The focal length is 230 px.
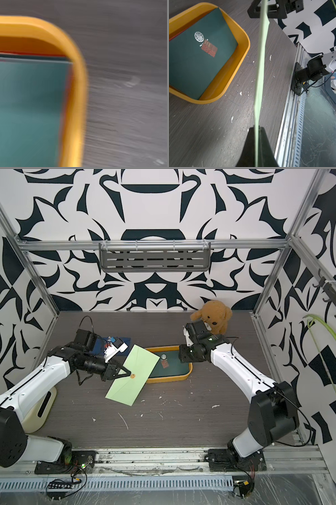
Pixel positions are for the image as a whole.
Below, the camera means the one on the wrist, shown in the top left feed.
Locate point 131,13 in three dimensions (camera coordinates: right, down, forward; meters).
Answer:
(0.040, -0.061, 0.247)

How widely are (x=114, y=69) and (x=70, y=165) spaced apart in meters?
0.11

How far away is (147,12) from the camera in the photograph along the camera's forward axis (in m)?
0.25

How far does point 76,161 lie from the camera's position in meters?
0.17

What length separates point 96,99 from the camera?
238mm

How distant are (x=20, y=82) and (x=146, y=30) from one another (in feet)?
0.45

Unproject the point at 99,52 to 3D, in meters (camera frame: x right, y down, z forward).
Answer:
(0.012, -0.027, 0.241)

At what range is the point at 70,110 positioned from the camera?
185 millimetres

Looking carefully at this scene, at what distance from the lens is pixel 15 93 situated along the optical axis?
166 mm

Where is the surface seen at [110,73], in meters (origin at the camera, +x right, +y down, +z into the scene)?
(0.022, -0.009, 0.241)

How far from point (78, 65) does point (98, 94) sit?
71mm

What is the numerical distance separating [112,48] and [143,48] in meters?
0.03

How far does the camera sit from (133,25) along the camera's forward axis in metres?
0.25

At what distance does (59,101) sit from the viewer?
169 millimetres

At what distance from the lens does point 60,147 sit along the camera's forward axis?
18.5cm

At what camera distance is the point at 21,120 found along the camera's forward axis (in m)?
0.17
